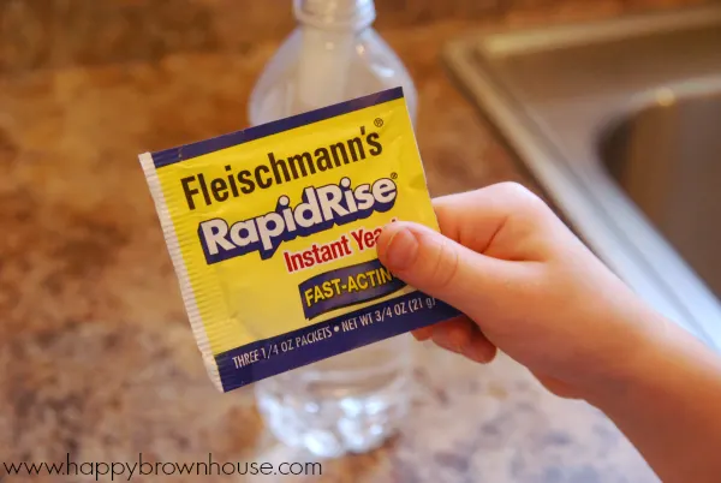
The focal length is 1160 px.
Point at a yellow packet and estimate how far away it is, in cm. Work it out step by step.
Location: (293, 234)
Edge pixels: (200, 350), (404, 100)
Span in pixels = sqrt((404 - 200)**2 + (350 - 100)**2) = 323 px
Real span ~ 9.7 cm
Depth = focal length * real span / span in pixels = 1160 * 9.7 / 323 = 34.8 cm
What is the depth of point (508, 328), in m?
0.37
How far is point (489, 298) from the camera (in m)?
0.36
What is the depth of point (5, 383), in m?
0.44
